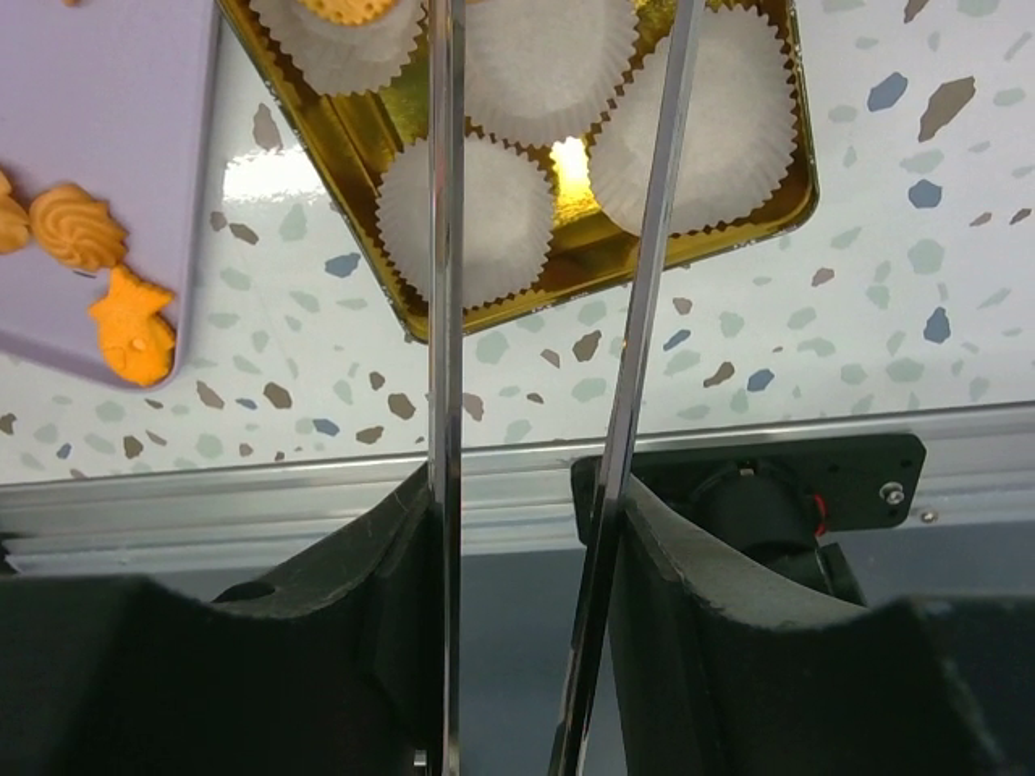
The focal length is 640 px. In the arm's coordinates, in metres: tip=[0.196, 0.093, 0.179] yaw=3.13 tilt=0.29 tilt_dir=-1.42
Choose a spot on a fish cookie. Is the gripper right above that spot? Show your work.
Fish cookie: pixel (135, 335)
Where the gripper would land: (544, 250)
Gap right in the picture ≈ -0.205 m
Gap up in the picture ≈ -0.052 m
Picture right, in the arm's axes = (cos(yaw), sin(yaw)) = (cos(3.13), sin(3.13)) = (-1.000, 0.012)
Picture up, in the arm's axes = (-sin(yaw), cos(yaw)) = (-0.012, -1.000)
Move = gap right · picture right + gap up · picture up = -0.205 · (-1.000, 0.012) + (-0.052) · (-0.012, -1.000) = (0.206, 0.050) m
Goal = tip + move = (0.196, 0.093) + (0.206, 0.050) = (0.402, 0.143) m
Distance to move = √(0.206² + 0.050²) = 0.212 m
Lined up (within 0.02 m)? 0.212 ≥ 0.02, so no
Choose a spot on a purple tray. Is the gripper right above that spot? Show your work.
Purple tray: pixel (105, 76)
Where the gripper would land: (544, 250)
Gap right in the picture ≈ -0.182 m
Gap up in the picture ≈ 0.064 m
Picture right, in the arm's axes = (cos(yaw), sin(yaw)) = (cos(3.13), sin(3.13)) = (-1.000, 0.012)
Picture up, in the arm's axes = (-sin(yaw), cos(yaw)) = (-0.012, -1.000)
Move = gap right · picture right + gap up · picture up = -0.182 · (-1.000, 0.012) + 0.064 · (-0.012, -1.000) = (0.181, -0.066) m
Goal = tip + move = (0.196, 0.093) + (0.181, -0.066) = (0.377, 0.027) m
Distance to move = √(0.181² + (-0.066)²) = 0.193 m
Lined up (within 0.02 m)? 0.193 ≥ 0.02, so no
